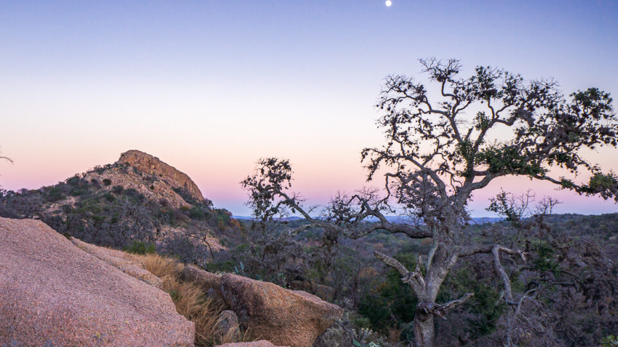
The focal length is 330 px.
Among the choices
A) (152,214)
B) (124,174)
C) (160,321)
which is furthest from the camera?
(124,174)

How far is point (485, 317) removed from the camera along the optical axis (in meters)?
11.6

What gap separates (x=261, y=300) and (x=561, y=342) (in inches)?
359

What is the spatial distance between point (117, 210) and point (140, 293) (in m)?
18.7

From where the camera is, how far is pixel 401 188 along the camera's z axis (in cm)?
1094

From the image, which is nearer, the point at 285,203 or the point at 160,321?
the point at 160,321

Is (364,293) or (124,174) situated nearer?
(364,293)

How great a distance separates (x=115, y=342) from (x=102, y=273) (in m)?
1.73

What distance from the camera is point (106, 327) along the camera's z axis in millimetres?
3350

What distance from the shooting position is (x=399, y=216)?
1102cm

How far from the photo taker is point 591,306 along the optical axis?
11249mm

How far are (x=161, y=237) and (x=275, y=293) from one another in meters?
19.0

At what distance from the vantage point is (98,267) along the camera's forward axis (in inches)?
190

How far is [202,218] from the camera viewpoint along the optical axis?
36541mm

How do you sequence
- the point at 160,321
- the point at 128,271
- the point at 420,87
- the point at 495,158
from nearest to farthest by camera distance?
the point at 160,321 → the point at 128,271 → the point at 495,158 → the point at 420,87

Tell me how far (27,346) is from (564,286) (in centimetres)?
1339

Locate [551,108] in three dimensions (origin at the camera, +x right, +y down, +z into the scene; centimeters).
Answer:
(824, -219, 1158)

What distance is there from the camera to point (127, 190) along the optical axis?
111 ft

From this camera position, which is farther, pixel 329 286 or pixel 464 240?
pixel 329 286

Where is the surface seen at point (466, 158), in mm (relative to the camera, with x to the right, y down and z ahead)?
(5324, -483, 11479)

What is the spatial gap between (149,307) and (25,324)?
4.22 ft

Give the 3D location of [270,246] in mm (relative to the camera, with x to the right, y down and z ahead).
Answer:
(-1289, 2426, 11046)

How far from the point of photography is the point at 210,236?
1210 inches
